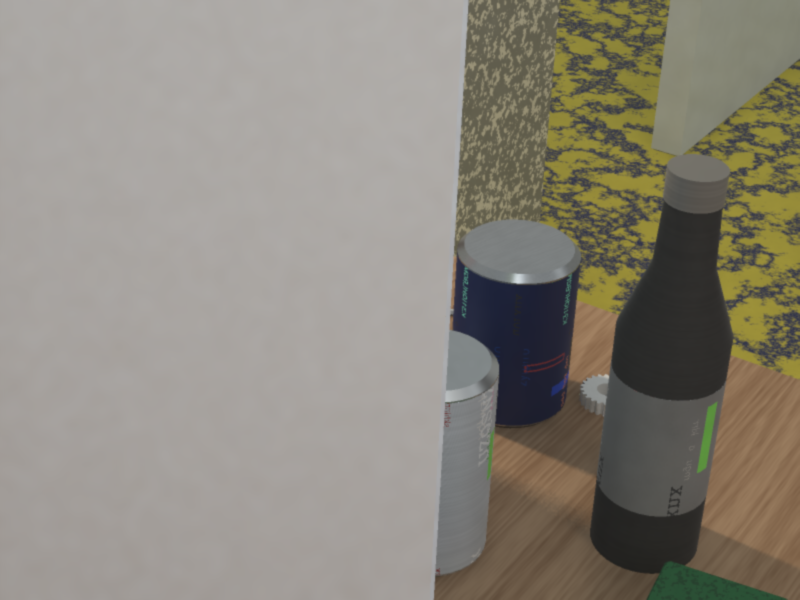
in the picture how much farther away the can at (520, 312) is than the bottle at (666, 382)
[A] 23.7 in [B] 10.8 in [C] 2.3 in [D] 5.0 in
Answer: [D]
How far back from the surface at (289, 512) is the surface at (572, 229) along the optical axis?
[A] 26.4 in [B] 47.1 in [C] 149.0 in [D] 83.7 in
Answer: [D]
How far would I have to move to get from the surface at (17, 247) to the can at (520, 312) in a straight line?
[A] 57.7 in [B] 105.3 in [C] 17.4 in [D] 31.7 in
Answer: [C]
